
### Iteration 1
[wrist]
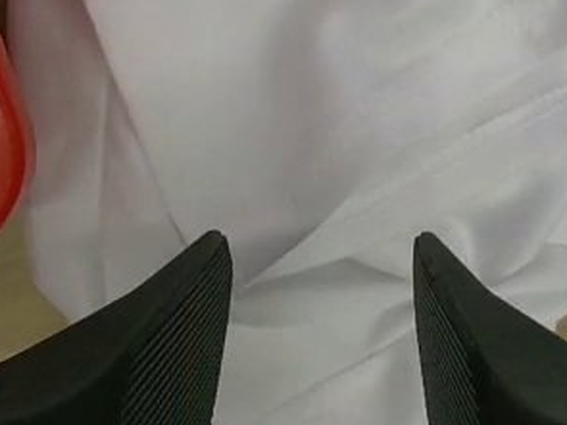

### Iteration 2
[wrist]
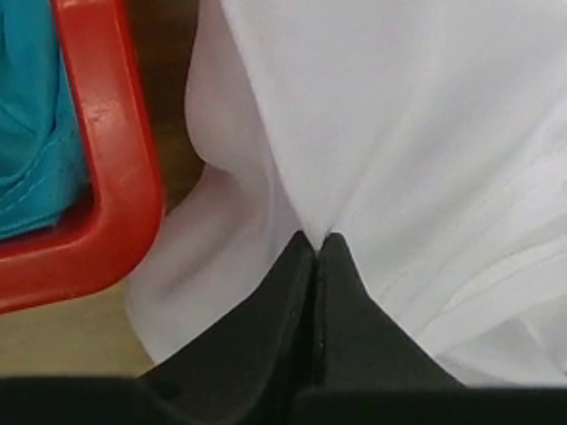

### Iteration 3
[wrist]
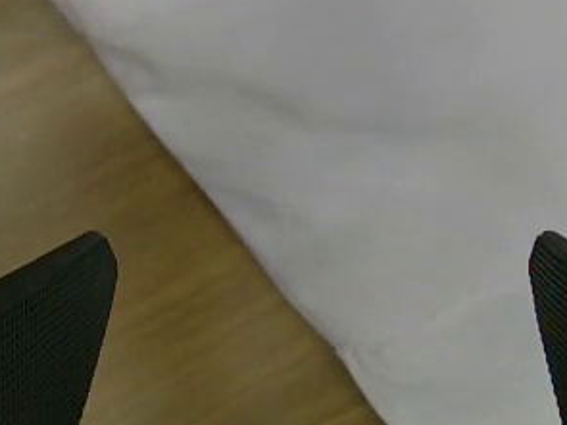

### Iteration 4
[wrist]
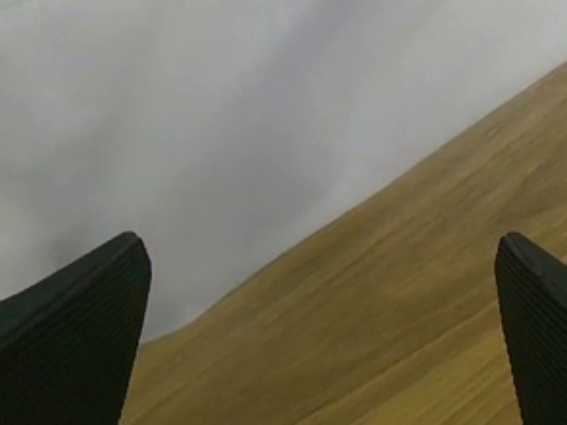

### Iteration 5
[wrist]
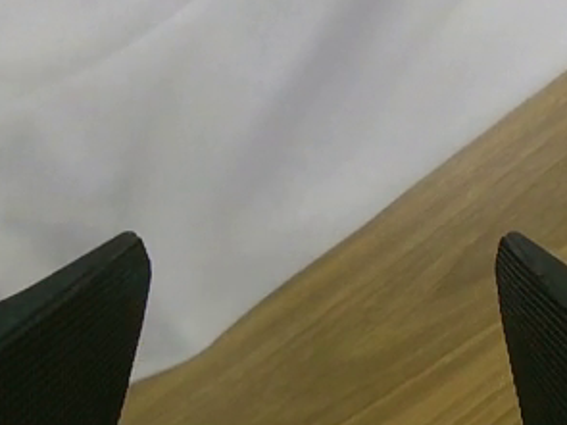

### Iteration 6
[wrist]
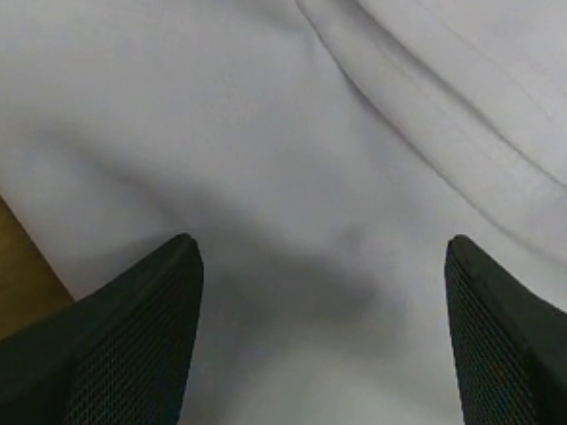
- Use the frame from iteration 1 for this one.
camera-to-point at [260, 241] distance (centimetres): 19.0
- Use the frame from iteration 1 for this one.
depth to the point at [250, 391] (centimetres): 20.8
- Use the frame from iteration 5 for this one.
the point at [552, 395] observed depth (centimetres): 11.0
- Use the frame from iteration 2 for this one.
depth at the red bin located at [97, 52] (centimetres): 15.7
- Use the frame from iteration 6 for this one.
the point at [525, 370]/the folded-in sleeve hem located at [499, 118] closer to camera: point at [525, 370]
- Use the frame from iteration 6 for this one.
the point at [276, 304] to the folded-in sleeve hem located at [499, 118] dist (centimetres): 6.4
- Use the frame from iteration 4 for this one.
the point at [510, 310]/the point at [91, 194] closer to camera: point at [510, 310]
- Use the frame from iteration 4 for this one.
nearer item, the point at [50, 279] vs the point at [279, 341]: point at [50, 279]
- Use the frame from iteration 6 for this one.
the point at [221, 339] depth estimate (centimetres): 16.2
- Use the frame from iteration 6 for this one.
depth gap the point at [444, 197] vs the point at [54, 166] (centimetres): 2.6
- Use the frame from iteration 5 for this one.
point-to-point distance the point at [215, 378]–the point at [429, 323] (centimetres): 7.1
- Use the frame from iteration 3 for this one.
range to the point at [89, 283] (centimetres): 14.2
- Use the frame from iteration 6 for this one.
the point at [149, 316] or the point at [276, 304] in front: point at [149, 316]
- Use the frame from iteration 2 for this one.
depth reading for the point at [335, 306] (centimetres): 10.4
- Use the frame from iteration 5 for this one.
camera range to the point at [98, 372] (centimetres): 12.7
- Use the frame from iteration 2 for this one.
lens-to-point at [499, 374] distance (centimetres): 23.4
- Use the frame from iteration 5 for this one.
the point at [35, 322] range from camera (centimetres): 10.4
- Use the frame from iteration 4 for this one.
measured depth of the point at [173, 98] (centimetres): 18.6
